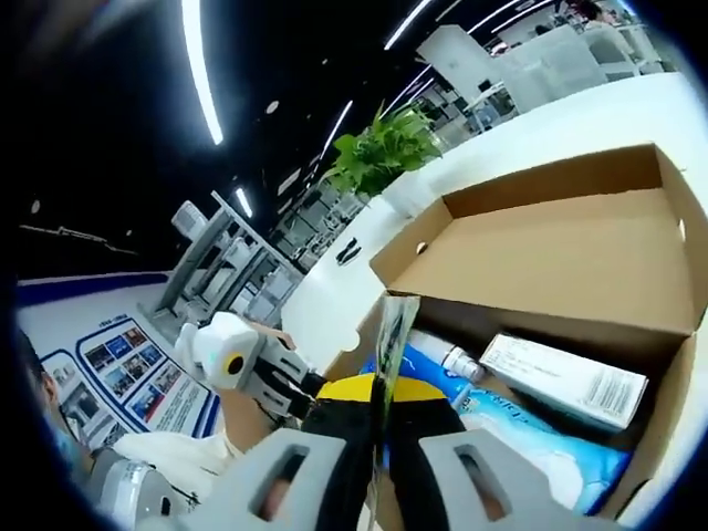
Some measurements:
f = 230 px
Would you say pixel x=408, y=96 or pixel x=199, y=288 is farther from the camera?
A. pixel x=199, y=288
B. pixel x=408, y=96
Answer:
B.
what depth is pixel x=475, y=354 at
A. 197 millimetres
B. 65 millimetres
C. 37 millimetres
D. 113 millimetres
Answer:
A.
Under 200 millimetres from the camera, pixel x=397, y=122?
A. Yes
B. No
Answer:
B.
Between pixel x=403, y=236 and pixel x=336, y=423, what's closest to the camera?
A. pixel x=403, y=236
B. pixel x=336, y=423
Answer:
B.
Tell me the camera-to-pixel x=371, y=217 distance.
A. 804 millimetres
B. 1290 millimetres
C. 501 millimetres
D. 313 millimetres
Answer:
B.
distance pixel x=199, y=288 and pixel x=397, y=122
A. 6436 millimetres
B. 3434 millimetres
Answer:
B.
